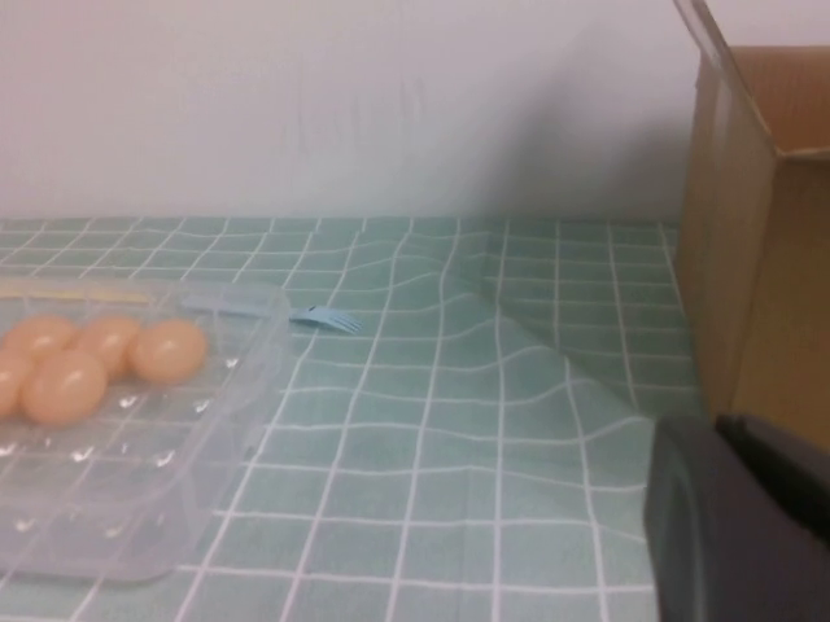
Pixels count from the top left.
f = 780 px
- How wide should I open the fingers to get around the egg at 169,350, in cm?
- Approx. 4.7 cm.
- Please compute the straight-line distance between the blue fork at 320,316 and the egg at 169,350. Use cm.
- Approx. 12.4 cm.
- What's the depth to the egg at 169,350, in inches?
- Approx. 19.4 in.
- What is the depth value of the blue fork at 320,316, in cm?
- Approx. 58.0 cm.
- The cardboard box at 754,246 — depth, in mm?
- Approx. 362 mm.
